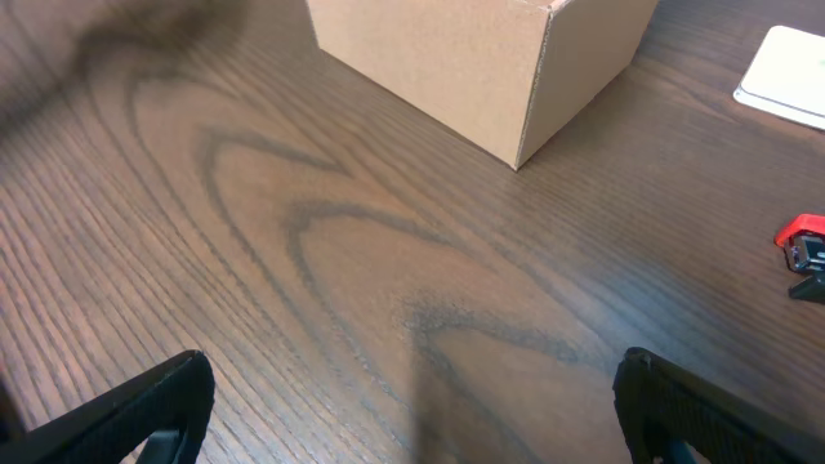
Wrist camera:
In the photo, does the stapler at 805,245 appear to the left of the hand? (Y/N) N
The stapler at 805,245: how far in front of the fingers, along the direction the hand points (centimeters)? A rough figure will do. Around 11 centimeters forward.
